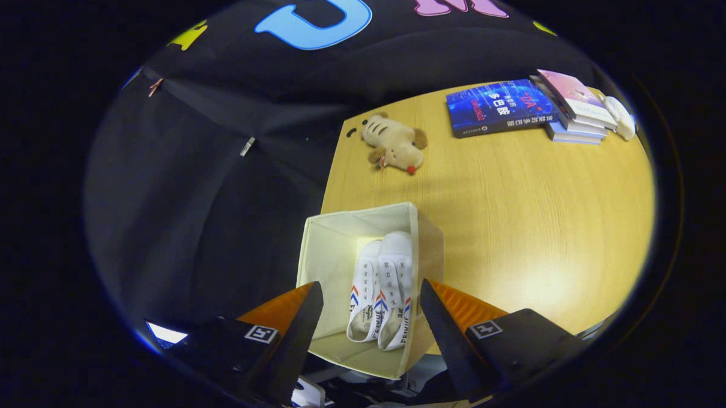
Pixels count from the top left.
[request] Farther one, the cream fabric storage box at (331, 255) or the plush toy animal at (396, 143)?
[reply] plush toy animal
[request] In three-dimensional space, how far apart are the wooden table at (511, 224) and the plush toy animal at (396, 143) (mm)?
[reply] 326
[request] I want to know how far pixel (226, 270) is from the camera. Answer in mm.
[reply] 636
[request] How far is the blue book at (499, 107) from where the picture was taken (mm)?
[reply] 318
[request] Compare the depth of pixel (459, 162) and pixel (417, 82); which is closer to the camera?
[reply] pixel (459, 162)
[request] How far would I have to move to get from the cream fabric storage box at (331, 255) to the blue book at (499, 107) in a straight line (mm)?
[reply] 525
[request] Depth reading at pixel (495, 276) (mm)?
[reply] 261
